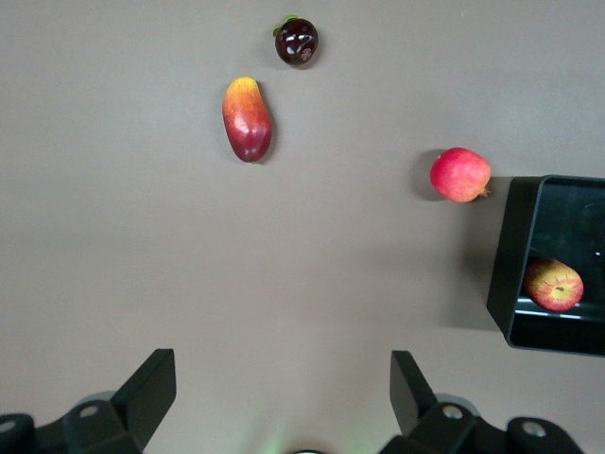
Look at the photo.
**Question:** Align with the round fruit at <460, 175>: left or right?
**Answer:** Right

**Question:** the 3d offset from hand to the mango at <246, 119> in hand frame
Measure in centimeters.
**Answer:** Left: 7.5 cm, up: 18.9 cm and forward: 37.5 cm

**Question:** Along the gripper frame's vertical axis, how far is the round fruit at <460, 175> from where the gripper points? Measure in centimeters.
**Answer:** Up: 10.8 cm

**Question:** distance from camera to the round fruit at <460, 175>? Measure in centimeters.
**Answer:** 49.4 cm

